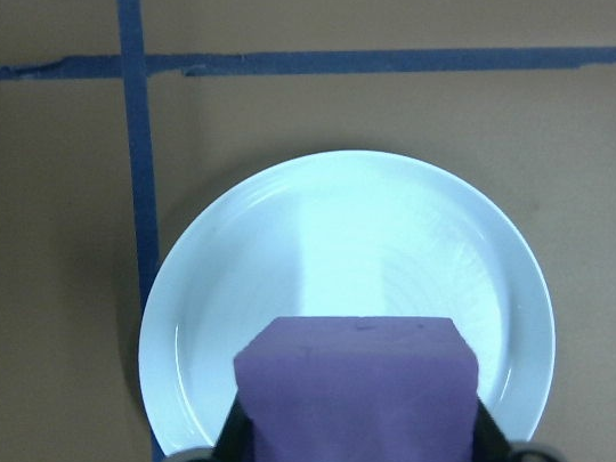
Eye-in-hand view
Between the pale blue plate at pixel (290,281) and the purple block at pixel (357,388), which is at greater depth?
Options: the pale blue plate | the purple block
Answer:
the pale blue plate
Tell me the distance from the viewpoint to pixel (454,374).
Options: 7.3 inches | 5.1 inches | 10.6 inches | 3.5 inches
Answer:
5.1 inches
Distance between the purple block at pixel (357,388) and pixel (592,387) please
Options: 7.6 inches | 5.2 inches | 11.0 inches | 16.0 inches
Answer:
7.6 inches
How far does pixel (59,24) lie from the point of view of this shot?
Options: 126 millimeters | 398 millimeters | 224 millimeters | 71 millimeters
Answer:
224 millimeters
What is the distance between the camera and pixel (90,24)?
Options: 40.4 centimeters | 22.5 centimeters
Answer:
22.5 centimeters
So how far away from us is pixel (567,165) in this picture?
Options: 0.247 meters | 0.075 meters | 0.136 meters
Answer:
0.247 meters
